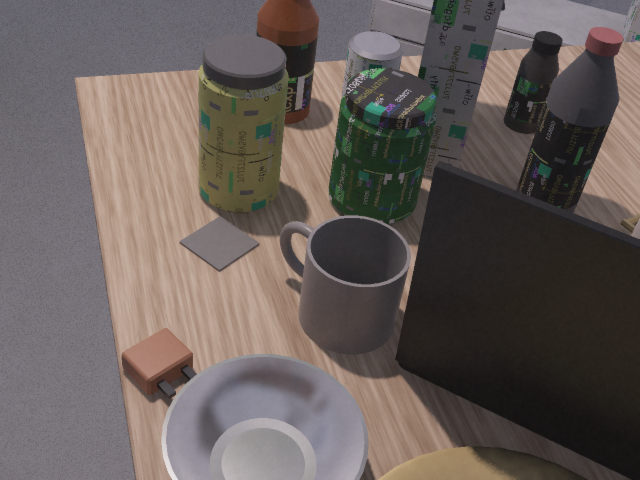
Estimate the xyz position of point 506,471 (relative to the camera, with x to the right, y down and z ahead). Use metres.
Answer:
(0.133, 0.166, 0.582)

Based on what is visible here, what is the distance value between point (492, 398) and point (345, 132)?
27.0cm

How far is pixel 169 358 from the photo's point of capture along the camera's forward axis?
61.9cm

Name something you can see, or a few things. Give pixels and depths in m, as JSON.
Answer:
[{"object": "jar", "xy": [382, 144], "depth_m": 0.721}, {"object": "mug", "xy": [352, 260], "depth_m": 0.705}]

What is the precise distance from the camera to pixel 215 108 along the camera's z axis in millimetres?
705

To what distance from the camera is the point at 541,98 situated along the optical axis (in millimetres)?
907

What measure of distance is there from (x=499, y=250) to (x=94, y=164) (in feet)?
1.508

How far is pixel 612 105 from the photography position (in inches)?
29.18

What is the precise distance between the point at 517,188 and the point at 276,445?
40.0cm

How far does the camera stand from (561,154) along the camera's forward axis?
30.42 inches

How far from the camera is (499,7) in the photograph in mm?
724

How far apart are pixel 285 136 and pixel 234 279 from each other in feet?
0.746

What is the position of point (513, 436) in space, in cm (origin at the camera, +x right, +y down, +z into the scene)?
(14.8, 15.0, 62.2)

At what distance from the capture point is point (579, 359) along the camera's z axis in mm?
546

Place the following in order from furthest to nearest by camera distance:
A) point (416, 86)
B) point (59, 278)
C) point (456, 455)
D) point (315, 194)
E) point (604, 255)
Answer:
point (59, 278)
point (315, 194)
point (416, 86)
point (456, 455)
point (604, 255)

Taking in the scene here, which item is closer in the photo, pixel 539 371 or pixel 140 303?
pixel 539 371

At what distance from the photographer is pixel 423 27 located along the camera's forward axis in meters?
2.030

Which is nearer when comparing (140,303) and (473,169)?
(140,303)
